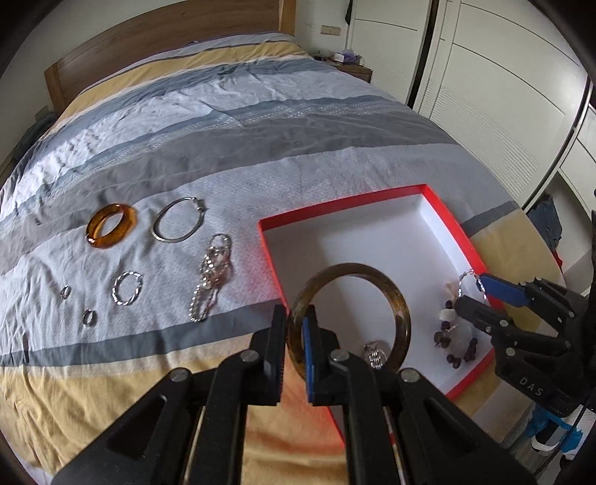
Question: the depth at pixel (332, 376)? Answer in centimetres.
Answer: 7.0

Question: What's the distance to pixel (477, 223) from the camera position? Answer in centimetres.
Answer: 25.5

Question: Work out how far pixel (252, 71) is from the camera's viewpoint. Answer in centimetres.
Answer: 66.3

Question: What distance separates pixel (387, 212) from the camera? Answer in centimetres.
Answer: 24.8

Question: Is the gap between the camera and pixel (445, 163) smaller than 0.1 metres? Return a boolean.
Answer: false

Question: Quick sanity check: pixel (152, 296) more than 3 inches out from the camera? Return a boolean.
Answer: true

